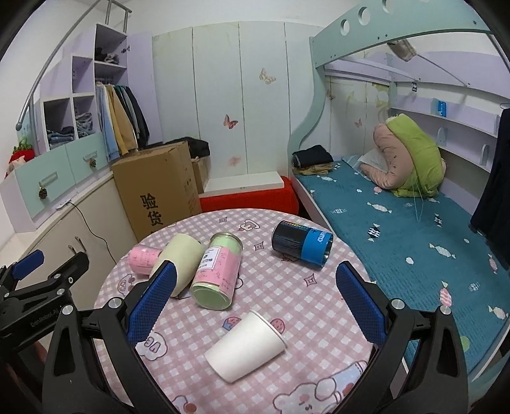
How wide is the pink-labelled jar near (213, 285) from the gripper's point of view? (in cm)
The breadth of the pink-labelled jar near (213, 285) is about 6.5 centimetres.
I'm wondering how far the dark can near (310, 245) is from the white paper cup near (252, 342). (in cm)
A string stretched from the white paper cup near (252, 342) to the dark can near (310, 245) would measure 20.4 centimetres.
